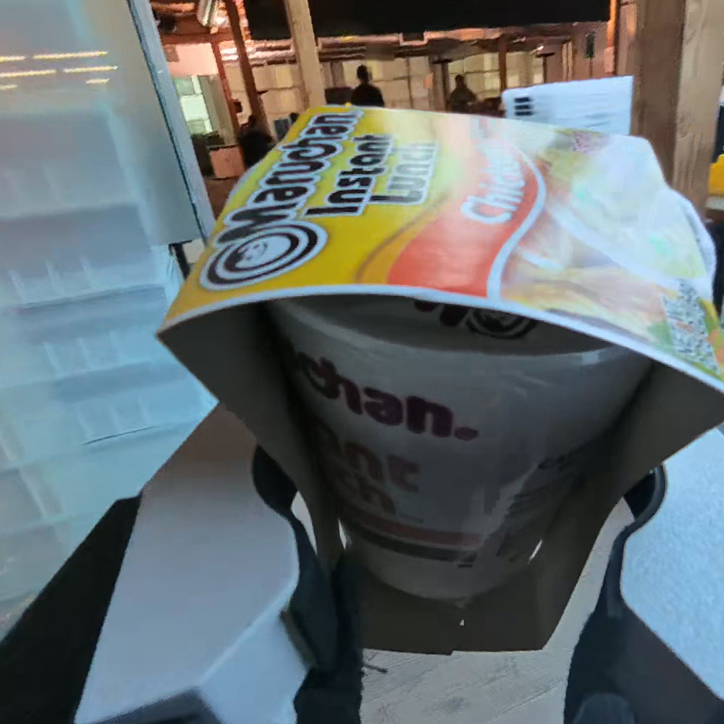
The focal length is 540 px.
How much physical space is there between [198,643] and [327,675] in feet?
0.067

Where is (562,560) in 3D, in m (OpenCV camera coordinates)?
(0.046, 0.046, 0.114)

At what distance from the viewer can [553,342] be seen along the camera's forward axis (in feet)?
0.238

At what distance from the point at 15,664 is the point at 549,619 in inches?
4.40

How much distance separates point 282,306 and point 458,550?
0.062 m

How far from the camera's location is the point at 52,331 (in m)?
1.328

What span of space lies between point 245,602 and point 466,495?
0.138 feet

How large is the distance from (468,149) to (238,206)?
0.040m

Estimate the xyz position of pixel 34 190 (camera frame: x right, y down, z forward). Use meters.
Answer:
(-0.618, -0.325, 1.239)

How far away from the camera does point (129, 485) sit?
1480 millimetres

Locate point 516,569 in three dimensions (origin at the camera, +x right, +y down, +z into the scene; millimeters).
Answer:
(38, 50, 121)

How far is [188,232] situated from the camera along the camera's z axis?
4.352 ft

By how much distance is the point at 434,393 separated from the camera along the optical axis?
80 mm

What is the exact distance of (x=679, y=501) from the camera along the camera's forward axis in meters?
0.077

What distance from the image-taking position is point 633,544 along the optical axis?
0.071 metres

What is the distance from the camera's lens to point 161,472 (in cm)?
9.9

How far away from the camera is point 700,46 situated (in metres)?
1.353
